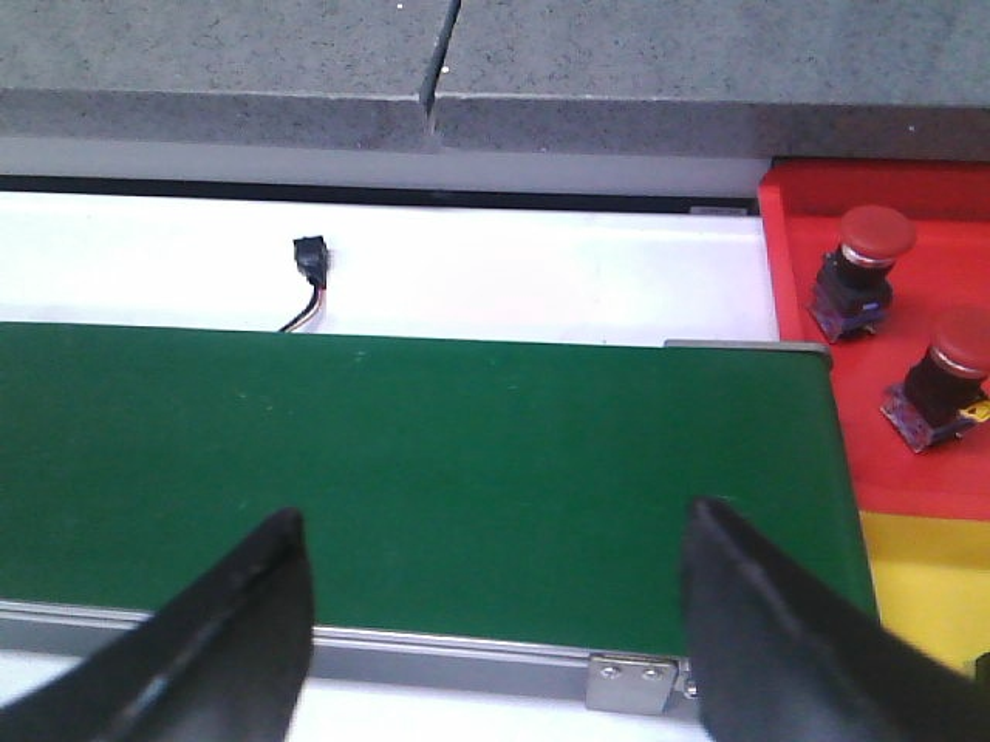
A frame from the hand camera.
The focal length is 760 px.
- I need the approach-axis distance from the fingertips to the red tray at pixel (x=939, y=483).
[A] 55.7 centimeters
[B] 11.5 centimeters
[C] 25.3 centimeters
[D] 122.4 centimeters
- [C]
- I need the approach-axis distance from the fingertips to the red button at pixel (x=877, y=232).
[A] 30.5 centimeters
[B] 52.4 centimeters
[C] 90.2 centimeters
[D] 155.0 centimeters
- [A]
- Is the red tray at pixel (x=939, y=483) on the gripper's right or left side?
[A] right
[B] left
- [A]
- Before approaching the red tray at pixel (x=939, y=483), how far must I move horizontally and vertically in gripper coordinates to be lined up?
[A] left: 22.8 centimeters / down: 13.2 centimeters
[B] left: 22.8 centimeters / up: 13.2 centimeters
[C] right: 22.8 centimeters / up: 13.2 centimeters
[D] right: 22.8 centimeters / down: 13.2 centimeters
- [D]
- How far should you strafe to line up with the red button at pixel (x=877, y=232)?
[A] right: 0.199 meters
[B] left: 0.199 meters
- [A]
